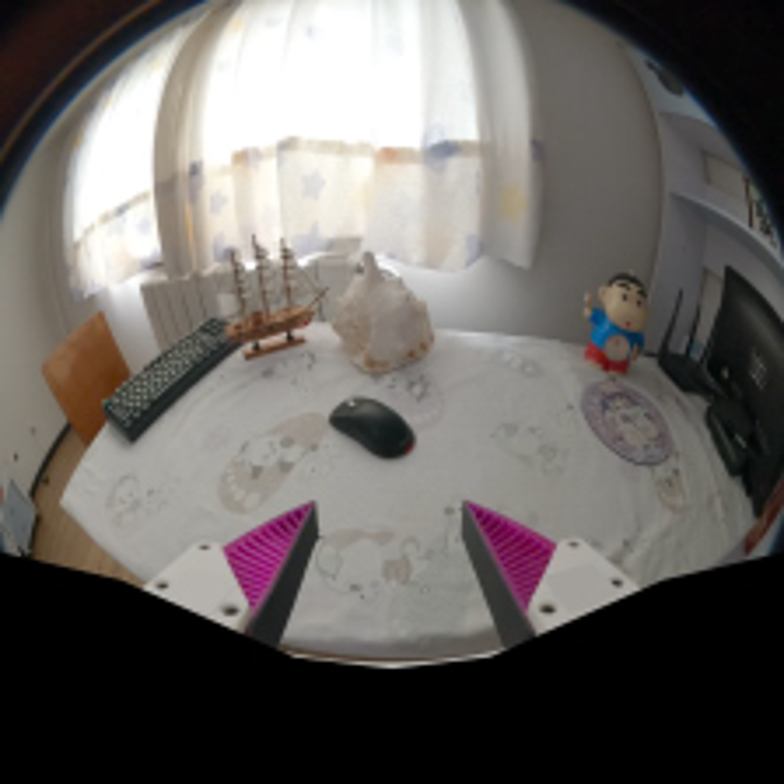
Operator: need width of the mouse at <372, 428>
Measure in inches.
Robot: Around 2.6 inches, I'd say.
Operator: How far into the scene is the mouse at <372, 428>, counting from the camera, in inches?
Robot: 15.8 inches, roughly.
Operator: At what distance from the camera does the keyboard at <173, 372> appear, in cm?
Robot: About 46.2 centimeters.
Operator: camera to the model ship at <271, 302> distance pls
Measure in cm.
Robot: Maybe 54.3 centimeters.
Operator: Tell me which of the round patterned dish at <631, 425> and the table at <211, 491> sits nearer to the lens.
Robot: The table is the nearer one.
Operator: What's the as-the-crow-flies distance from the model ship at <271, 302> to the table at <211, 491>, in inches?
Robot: It comes to 14.5 inches.
